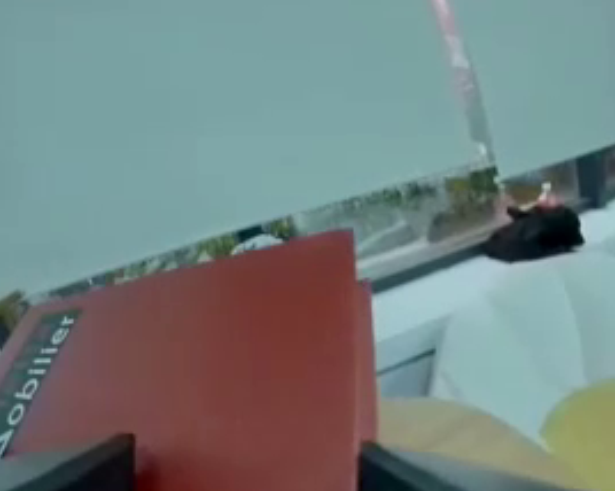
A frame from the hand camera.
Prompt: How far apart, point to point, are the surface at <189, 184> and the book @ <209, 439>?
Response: 90.6 cm

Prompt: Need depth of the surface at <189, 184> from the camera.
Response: 91.5 cm

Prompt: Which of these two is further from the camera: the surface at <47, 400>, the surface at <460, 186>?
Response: the surface at <460, 186>

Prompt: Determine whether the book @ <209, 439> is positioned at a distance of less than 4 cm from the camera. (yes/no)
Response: no

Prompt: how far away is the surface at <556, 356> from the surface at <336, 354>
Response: 101.0 cm

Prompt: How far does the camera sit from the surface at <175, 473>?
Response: 8.5 cm

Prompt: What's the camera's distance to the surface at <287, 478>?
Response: 7.8 cm

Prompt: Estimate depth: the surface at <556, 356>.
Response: 82.2 cm

